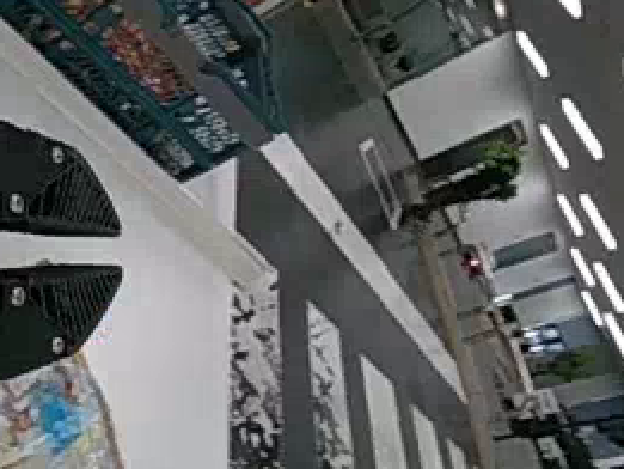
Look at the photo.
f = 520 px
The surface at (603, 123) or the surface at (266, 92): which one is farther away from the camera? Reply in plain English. Probably the surface at (603, 123).
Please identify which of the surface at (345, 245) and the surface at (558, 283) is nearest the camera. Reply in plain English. That would be the surface at (345, 245).
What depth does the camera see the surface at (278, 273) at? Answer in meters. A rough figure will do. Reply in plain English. It's about 2.7 metres away.
